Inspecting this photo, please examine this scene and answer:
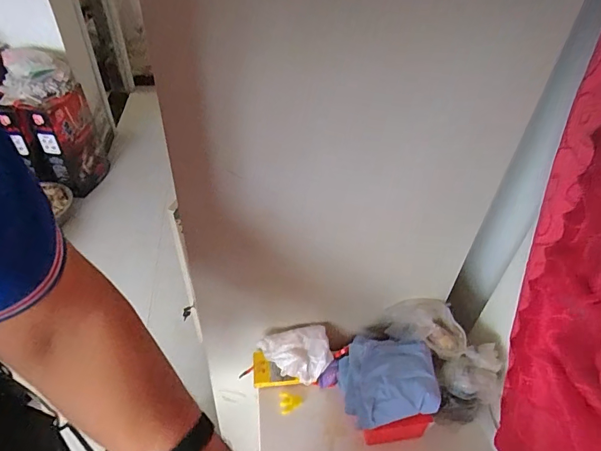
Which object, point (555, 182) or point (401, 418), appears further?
point (401, 418)

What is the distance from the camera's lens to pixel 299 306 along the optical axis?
0.645 m

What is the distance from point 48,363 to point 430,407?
471 mm

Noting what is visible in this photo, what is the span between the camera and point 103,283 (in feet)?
1.070

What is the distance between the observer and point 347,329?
0.672 meters

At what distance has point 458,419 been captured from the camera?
1.986ft

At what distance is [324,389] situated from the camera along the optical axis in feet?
2.128

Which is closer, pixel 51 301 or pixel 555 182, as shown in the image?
pixel 51 301

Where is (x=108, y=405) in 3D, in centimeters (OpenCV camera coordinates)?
(-15.4, 14.5, 32.0)

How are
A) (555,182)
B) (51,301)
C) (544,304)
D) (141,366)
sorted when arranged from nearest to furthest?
(51,301) < (141,366) < (555,182) < (544,304)

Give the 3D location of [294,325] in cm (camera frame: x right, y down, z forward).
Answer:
(-1.0, 16.6, 66.0)

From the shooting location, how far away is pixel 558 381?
49.5 centimetres

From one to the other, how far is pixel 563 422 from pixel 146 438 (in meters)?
0.480

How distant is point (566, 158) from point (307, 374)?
460mm

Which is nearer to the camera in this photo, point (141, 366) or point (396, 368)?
point (141, 366)

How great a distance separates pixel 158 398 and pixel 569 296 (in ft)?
1.557

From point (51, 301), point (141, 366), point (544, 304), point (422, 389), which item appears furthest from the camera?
point (422, 389)

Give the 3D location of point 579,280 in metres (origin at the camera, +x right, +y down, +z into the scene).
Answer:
(0.312, 0.061, 0.445)

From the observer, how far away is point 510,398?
527mm

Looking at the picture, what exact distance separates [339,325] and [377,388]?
0.125 m

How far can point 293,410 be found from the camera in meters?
0.636

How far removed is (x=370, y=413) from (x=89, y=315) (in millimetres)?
402

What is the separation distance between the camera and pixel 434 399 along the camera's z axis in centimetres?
55.2
